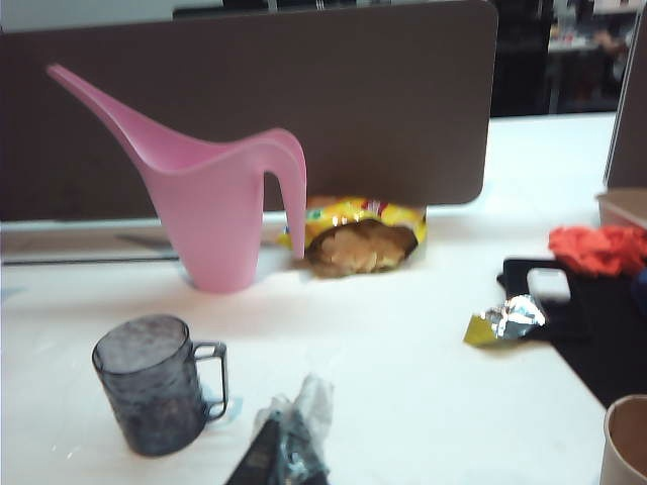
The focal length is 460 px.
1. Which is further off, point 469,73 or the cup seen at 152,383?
point 469,73
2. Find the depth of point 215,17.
approximately 0.670 m
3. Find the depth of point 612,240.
approximately 0.616 m
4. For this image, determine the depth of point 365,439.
approximately 0.399 m
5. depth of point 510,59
approximately 3.262 m
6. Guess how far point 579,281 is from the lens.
approximately 0.587 m
